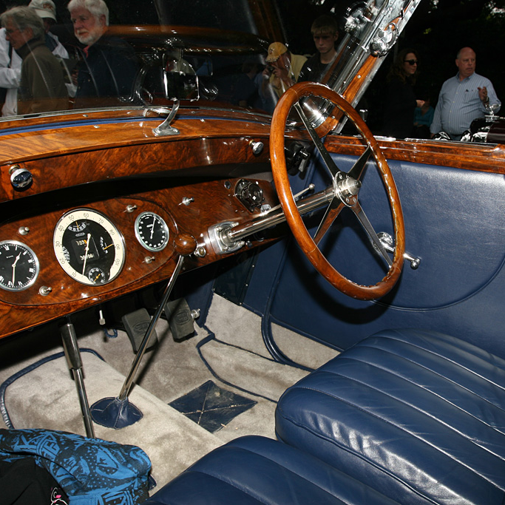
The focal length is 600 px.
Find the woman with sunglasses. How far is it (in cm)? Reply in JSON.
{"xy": [401, 95], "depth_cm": 475.0}
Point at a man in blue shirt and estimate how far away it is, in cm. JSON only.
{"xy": [463, 97], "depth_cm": 464.4}
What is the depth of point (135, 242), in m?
2.13
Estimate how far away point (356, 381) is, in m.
1.82
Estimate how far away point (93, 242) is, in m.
2.01
